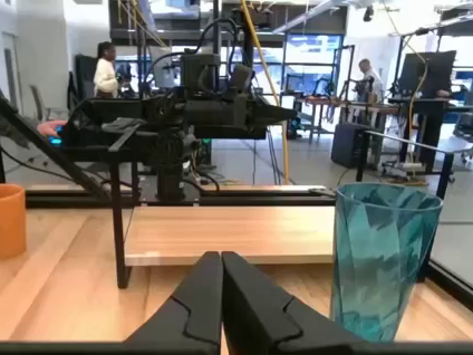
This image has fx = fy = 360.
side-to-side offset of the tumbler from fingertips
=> Right by 6.3 inches.
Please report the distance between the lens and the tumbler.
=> 12.6 inches.
